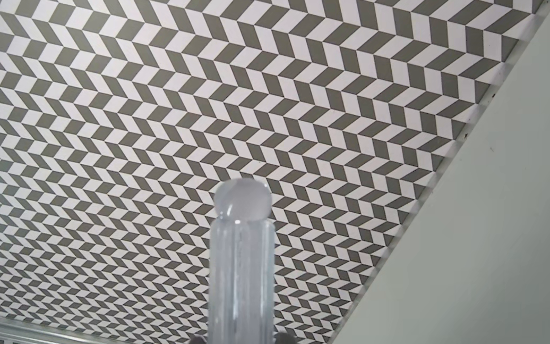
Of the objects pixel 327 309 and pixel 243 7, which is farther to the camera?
pixel 327 309

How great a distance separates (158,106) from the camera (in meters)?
0.436

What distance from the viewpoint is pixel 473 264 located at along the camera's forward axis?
0.393m

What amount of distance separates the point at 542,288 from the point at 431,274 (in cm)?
15.8

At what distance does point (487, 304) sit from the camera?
0.368 meters

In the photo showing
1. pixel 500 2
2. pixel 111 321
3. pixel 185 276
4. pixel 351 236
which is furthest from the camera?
pixel 111 321

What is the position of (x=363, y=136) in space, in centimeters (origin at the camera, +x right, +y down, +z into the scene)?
(11.1, -4.3, 46.1)

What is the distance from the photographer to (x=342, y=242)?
584mm

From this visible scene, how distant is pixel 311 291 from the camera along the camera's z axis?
66.6 centimetres

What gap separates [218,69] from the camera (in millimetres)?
406

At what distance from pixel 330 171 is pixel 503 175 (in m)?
0.193

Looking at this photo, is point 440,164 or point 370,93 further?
point 440,164

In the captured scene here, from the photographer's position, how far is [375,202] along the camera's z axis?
0.530 metres

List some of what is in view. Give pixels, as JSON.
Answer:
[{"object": "screwdriver", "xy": [240, 277]}]

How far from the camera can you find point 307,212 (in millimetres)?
547

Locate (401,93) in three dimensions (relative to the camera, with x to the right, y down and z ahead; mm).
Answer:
(144, -87, 424)

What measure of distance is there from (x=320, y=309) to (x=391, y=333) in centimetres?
17.9

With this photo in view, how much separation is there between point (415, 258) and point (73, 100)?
48.7 centimetres
